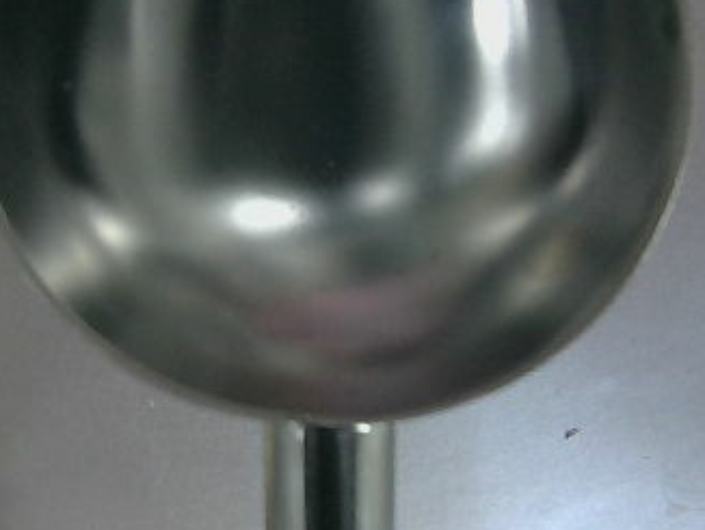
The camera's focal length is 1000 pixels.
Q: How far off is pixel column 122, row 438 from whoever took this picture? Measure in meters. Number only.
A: 0.419
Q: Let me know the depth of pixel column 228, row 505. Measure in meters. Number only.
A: 0.461
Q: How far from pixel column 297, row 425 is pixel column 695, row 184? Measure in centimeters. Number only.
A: 30.4
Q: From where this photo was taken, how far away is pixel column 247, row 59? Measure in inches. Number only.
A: 4.6
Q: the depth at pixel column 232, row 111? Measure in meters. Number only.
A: 0.117
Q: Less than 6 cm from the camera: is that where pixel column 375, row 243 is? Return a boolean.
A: False
